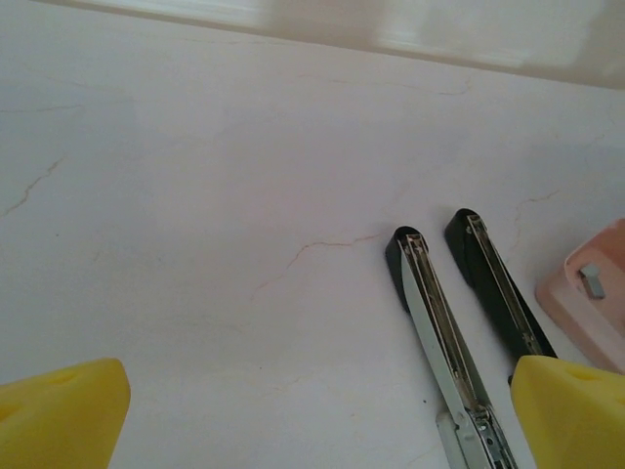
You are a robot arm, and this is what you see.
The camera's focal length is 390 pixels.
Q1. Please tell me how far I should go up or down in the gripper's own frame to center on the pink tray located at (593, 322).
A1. Down by 11.9 centimeters.

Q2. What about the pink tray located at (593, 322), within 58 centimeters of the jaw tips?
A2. Yes.

